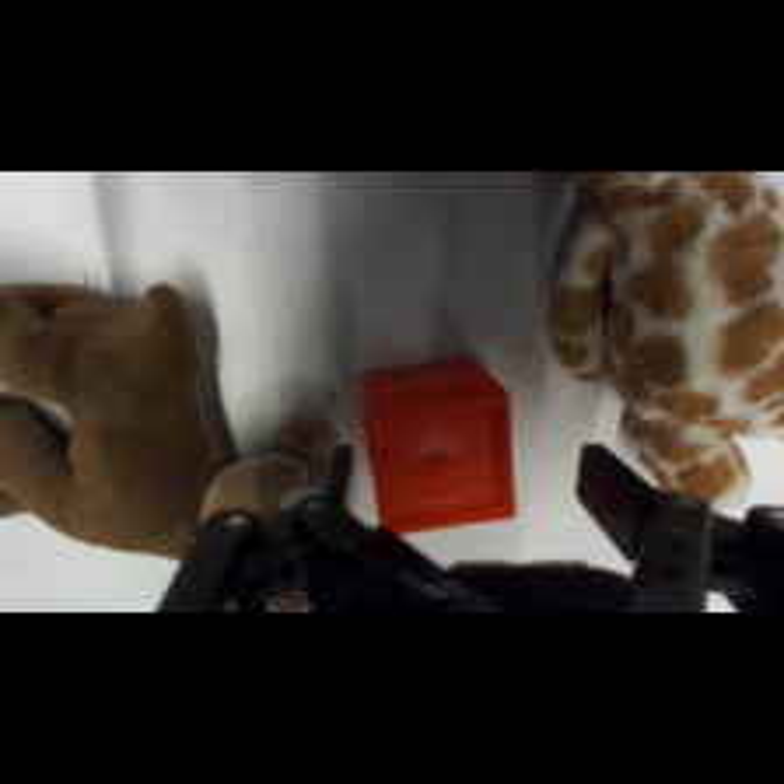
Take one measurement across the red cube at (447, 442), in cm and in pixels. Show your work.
True size ≈ 5.6 cm
Edges: (367, 454), (509, 434)
Apparent size = √((509 - 367)² + (454 - 434)²) = 143 px
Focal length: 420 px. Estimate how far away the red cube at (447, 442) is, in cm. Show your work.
Depth = focal length × true size / apparent size = 420 × 5.6 / 143 = 16.4 cm
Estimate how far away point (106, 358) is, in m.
0.158
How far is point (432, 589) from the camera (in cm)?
7.3
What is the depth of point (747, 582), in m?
0.103
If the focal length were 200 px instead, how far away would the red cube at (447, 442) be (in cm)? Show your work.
Depth = focal length × true size / apparent size = 200 × 5.6 / 143 = 7.8 cm
